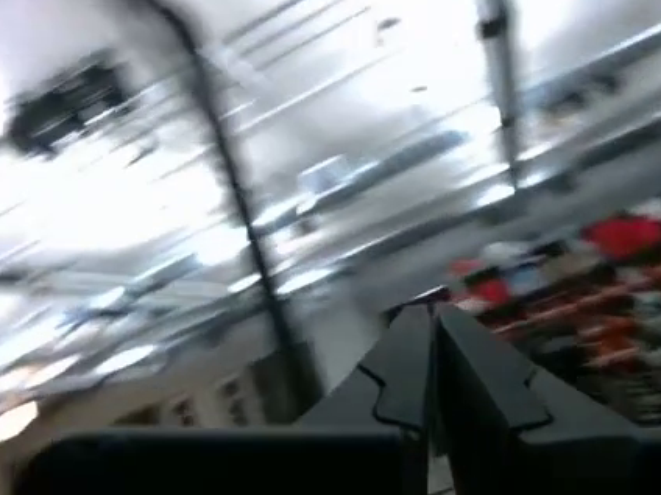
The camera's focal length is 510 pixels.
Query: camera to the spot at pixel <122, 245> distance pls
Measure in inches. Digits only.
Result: 115.4
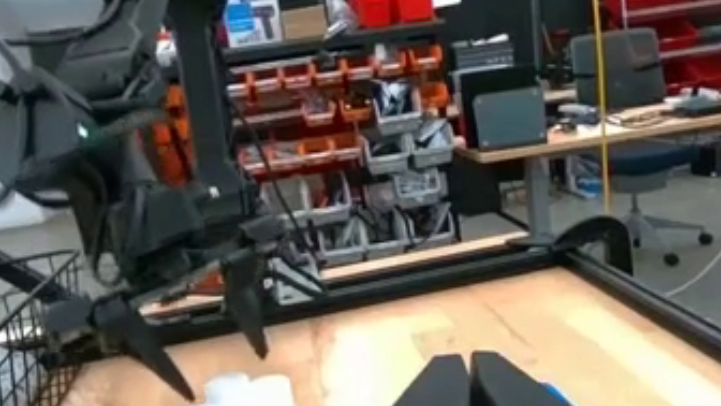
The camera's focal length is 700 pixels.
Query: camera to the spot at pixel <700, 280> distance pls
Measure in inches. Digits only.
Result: 110.5
